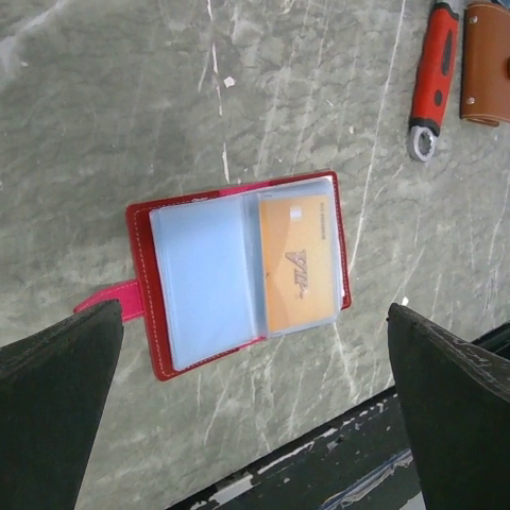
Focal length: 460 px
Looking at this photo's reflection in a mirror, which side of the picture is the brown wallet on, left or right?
Left
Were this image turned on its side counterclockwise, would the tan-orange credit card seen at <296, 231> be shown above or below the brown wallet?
Below
